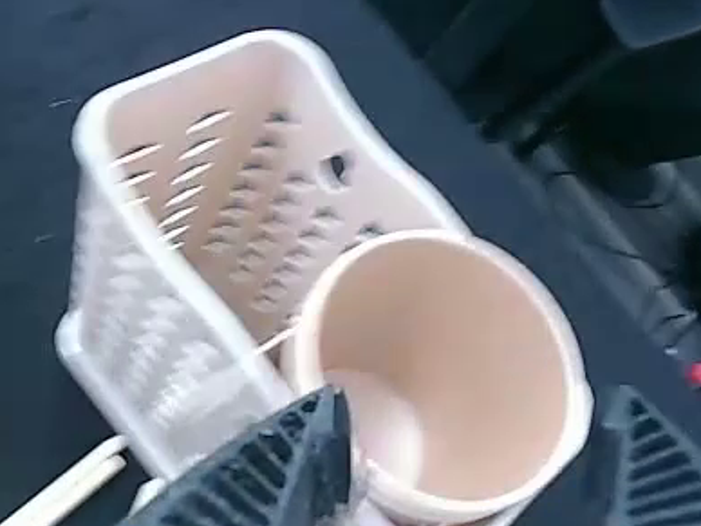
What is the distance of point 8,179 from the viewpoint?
0.35 m

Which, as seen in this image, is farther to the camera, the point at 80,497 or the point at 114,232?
the point at 80,497

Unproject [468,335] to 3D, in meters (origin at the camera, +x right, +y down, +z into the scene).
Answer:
(0.038, 0.023, 0.259)

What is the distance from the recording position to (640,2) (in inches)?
28.88

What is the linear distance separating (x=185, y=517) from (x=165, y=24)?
1.131 ft

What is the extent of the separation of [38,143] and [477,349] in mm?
217

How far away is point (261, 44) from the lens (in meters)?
0.25

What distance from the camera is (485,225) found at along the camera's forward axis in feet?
1.38

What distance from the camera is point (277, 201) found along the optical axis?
1.018 ft

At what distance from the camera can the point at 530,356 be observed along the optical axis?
0.25 meters

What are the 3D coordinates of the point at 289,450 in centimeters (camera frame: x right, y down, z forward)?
(-0.8, 2.6, 11.6)

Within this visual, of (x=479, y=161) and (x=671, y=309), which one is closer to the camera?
(x=479, y=161)

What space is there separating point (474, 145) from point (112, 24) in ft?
0.62

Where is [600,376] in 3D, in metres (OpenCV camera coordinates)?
(0.127, 0.058, 0.410)

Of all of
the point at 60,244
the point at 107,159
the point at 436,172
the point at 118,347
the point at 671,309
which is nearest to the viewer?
the point at 107,159

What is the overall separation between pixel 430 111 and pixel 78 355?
22.1 cm

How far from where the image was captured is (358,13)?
447mm

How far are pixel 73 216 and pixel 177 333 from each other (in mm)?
142

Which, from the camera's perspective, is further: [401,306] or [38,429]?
[38,429]

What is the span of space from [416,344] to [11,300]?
16.8cm

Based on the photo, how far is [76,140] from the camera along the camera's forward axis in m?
0.37

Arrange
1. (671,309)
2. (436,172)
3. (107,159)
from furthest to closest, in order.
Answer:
(671,309) > (436,172) > (107,159)

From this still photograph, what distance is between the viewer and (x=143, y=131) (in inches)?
9.74
